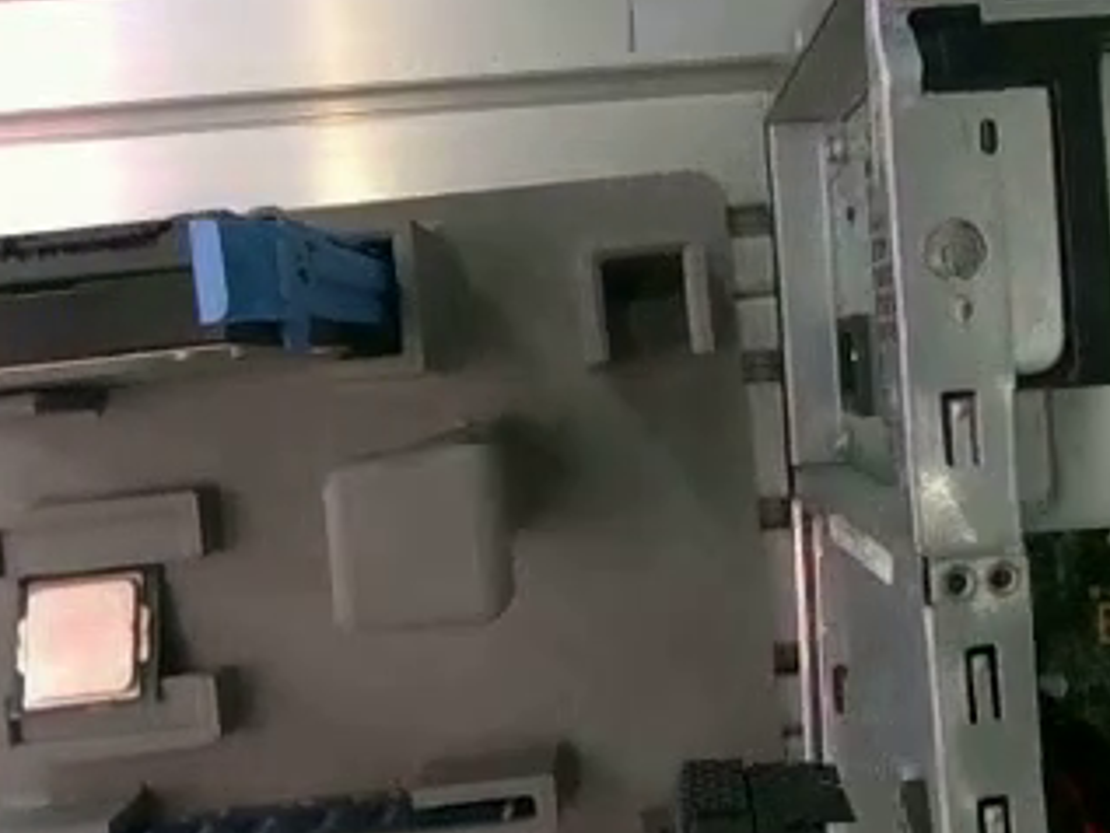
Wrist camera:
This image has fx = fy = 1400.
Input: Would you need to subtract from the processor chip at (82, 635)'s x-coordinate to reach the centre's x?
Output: No.
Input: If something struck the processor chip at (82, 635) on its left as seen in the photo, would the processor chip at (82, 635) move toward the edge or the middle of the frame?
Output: The middle.
